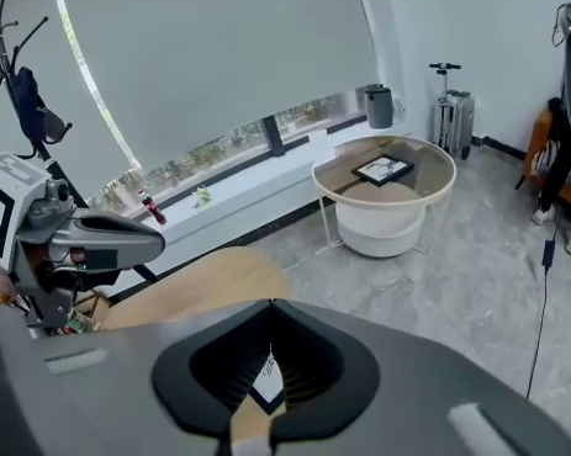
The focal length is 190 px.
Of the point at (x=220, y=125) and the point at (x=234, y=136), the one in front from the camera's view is the point at (x=220, y=125).
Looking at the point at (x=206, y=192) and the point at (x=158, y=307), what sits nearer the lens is the point at (x=158, y=307).
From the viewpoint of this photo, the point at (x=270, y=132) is 111.8 centimeters away.
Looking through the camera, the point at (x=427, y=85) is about 102.2 centimeters away.
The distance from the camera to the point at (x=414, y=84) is 98.1 centimeters.
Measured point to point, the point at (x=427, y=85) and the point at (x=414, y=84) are 18.4 centimeters apart.
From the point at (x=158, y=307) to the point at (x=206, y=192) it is 77.0 centimeters.
